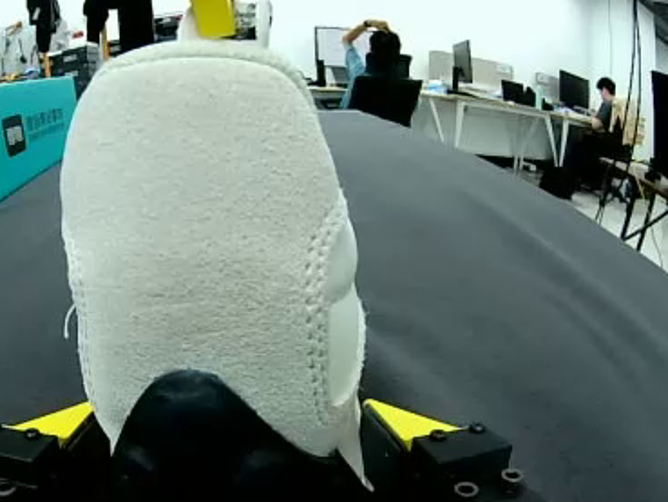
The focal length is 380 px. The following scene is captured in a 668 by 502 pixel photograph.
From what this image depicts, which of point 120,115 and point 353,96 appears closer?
point 120,115

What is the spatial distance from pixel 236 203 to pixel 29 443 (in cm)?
6.5

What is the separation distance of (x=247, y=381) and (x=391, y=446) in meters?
0.039

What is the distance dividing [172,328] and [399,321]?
142 mm

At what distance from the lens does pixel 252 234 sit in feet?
0.222

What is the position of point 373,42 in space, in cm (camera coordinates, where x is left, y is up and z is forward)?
(-29.9, 121.6, 203.1)

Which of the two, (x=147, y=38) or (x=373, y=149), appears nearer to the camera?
(x=373, y=149)

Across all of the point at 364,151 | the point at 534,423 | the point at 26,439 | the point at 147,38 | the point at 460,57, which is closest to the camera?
the point at 26,439

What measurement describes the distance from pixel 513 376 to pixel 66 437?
171 millimetres

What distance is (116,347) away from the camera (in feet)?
0.211

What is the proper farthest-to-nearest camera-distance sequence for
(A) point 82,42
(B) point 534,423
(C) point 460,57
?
(C) point 460,57, (A) point 82,42, (B) point 534,423

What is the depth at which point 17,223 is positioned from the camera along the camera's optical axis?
0.928 feet

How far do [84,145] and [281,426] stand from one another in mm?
69

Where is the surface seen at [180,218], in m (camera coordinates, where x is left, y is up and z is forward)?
(0.027, 0.006, 0.064)

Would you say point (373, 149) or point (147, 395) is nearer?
point (147, 395)

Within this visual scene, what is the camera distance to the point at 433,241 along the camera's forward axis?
0.279 metres

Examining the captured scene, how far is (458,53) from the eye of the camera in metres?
2.950

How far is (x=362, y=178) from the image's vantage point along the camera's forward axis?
41.7 centimetres

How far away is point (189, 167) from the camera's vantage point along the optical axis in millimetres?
64

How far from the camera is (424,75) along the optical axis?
3319mm

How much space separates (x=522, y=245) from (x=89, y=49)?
2.985m

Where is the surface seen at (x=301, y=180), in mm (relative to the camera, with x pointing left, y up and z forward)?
(6, 13, 70)

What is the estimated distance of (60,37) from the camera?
2126 millimetres
